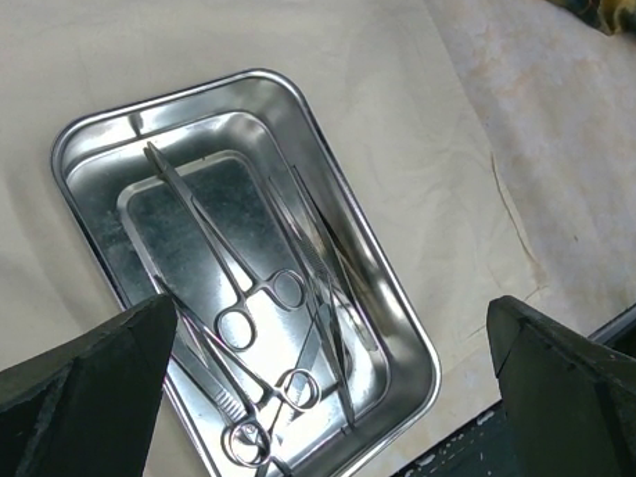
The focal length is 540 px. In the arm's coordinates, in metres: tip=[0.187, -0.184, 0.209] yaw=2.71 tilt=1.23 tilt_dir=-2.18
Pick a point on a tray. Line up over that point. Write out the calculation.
Tray: at (240, 135)
Going straight down, the gripper lands at: (182, 366)
Gap right in the picture ≈ 0.025 m
Gap up in the picture ≈ 0.154 m
Picture right, in the arm's axes = (cos(yaw), sin(yaw)) = (cos(2.71), sin(2.71)) = (-0.908, 0.418)
Picture up, in the arm's axes = (-sin(yaw), cos(yaw)) = (-0.418, -0.908)
Move = gap right * picture right + gap up * picture up = 0.025 * (-0.908, 0.418) + 0.154 * (-0.418, -0.908) = (-0.087, -0.129) m
Target = tip + move = (0.187, -0.184) + (-0.087, -0.129) = (0.100, -0.313) m
Length of the move = sqrt((-0.087)^2 + (-0.129)^2) = 0.156 m
Lined up already (within 0.02 m)? 0.156 >= 0.02, so no
